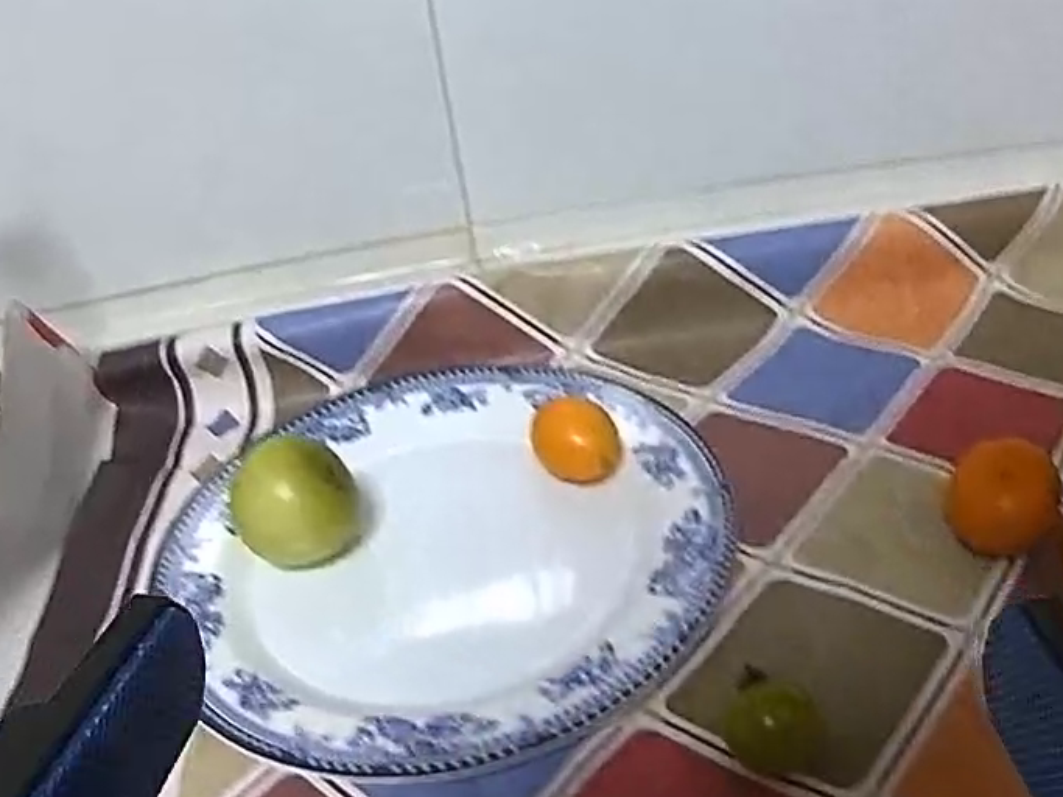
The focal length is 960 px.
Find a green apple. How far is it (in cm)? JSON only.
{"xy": [293, 502], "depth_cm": 32.6}
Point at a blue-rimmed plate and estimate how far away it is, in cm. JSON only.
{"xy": [677, 595], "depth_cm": 29.9}
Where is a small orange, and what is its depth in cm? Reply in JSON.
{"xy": [573, 441], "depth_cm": 36.1}
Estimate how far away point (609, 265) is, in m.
0.447
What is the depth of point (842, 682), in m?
0.271
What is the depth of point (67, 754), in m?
0.072
